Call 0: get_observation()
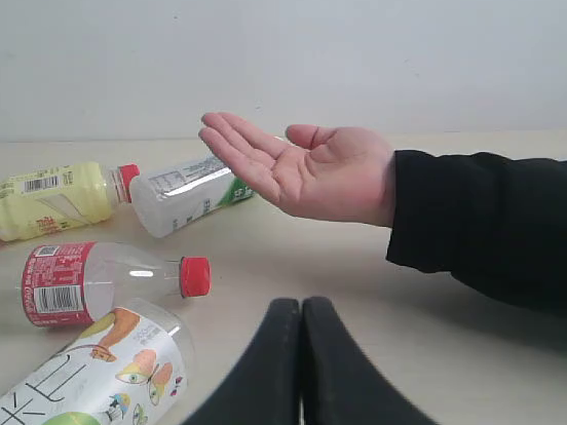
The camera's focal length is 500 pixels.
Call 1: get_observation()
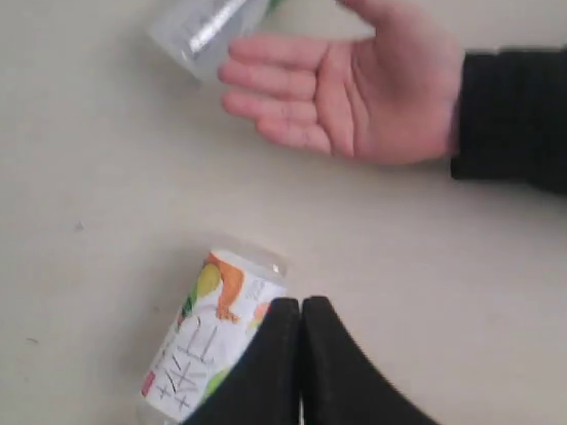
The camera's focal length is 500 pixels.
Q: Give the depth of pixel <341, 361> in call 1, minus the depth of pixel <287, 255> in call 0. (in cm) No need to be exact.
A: -39
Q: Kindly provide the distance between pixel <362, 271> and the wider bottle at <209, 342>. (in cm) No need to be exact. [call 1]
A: 13
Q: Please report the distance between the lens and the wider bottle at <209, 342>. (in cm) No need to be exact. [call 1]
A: 34
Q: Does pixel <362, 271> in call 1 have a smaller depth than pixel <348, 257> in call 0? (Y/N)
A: Y
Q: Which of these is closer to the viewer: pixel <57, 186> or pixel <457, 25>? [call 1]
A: pixel <457, 25>
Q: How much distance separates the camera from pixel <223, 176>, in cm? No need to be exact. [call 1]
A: 42
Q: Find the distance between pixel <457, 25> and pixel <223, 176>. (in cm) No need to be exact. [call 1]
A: 22
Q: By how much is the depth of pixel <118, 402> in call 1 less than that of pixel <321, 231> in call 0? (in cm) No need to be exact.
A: 8
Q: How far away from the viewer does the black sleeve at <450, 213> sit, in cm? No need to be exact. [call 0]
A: 31
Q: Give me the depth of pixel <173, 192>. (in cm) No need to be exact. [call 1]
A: 43
